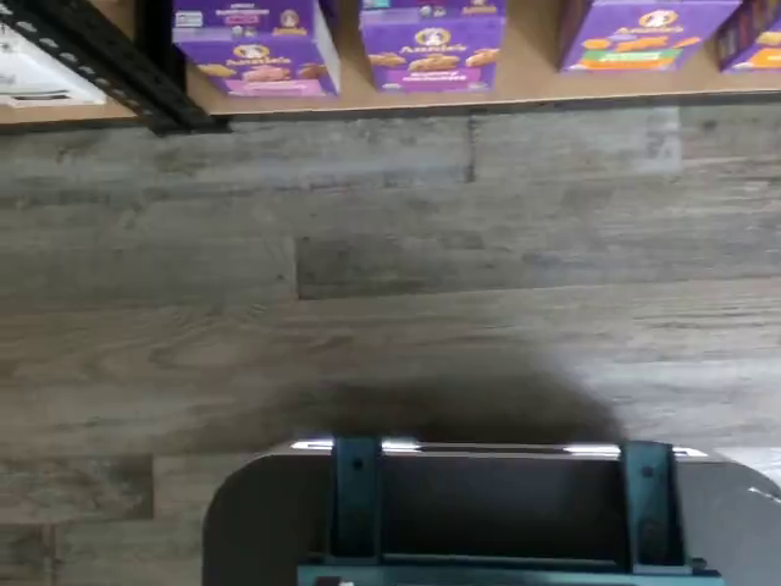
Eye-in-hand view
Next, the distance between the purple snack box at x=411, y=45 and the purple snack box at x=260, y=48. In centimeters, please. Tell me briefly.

Estimated: 15.1 centimeters.

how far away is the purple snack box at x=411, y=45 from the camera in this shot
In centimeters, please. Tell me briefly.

74.9 centimeters or so.

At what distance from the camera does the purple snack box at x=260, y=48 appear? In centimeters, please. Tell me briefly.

Looks like 72.9 centimeters.

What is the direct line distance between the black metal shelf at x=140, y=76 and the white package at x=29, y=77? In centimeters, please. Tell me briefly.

Straight line: 14.4 centimeters.

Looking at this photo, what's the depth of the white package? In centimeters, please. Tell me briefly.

Estimated at 81.4 centimeters.

